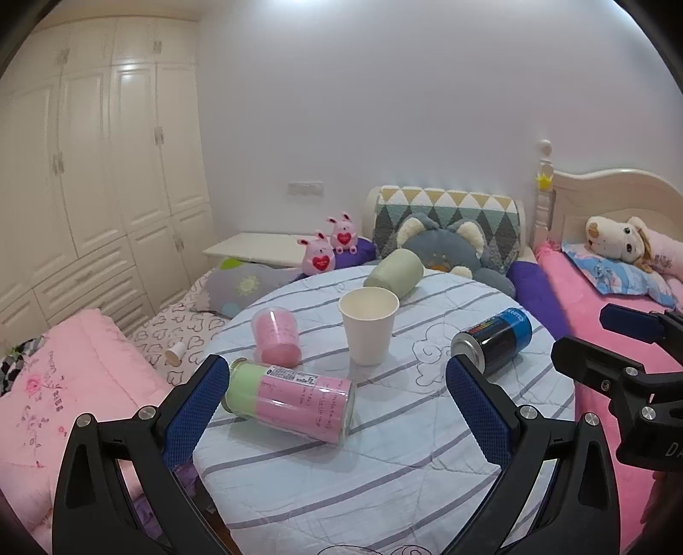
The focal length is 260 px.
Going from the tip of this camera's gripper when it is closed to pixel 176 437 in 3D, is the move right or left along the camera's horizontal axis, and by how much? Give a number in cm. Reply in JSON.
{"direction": "left", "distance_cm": 4.9}

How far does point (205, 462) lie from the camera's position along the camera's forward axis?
0.662ft

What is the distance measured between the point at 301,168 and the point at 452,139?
0.87 metres

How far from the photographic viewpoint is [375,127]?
1.17 meters

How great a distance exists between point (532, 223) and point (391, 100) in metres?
0.92

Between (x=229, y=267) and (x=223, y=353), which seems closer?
(x=223, y=353)

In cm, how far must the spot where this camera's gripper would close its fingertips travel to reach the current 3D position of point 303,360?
23.6

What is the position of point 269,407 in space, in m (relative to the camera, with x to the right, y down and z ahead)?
(-0.064, 0.121, 0.226)

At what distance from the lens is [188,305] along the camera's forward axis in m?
1.33

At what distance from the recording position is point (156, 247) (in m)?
1.57

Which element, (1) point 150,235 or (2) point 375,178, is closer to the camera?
(2) point 375,178

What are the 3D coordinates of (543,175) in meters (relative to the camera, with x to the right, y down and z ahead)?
(0.913, -0.466, 0.821)

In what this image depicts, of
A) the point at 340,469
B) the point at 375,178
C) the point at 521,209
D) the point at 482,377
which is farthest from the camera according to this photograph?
the point at 375,178

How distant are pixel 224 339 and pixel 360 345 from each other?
0.23 metres

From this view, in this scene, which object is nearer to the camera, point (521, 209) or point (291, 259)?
point (521, 209)

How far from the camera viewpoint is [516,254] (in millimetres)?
906

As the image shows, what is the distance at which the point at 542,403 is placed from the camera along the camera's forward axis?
0.22 metres

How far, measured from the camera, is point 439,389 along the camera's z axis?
28.2 centimetres

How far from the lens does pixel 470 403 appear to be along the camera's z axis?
8.3cm

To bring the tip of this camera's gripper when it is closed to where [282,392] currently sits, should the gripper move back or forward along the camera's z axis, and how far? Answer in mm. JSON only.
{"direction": "forward", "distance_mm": 102}

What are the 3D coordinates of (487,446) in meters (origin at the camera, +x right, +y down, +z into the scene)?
(0.052, 0.056, 0.065)

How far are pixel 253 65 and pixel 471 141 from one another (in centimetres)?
141.5

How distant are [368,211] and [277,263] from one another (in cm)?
52.9

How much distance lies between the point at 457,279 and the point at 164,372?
3.551 feet

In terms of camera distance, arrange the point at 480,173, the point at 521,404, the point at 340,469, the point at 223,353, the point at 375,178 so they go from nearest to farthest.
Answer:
the point at 340,469
the point at 521,404
the point at 223,353
the point at 480,173
the point at 375,178

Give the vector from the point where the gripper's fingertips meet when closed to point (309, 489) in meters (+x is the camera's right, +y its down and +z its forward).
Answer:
(-0.024, 0.157, 0.055)

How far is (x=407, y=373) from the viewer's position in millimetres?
314
